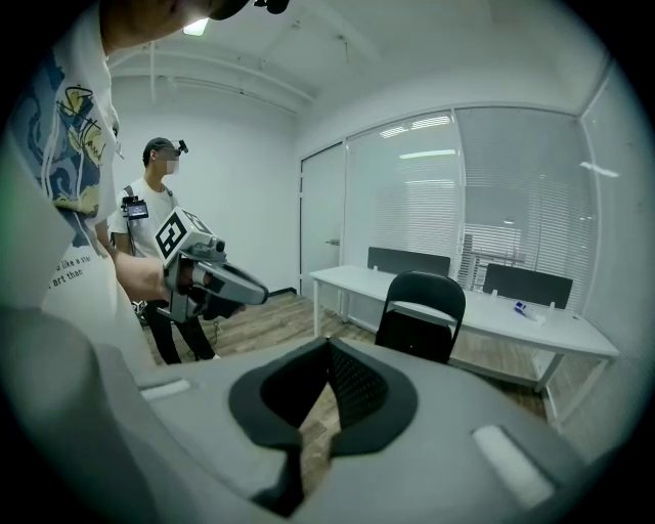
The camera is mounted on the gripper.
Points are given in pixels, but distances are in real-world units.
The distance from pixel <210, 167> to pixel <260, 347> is 2.33 m.
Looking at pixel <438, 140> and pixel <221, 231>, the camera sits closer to pixel <438, 140>.
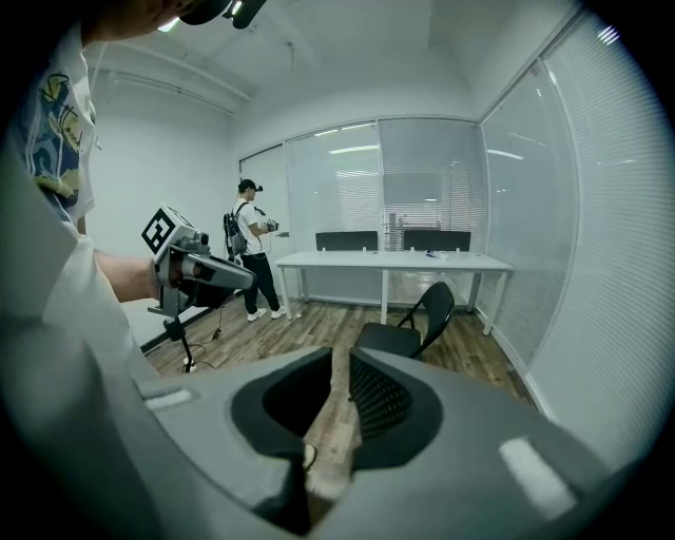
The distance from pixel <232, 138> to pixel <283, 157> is 1.28 m.
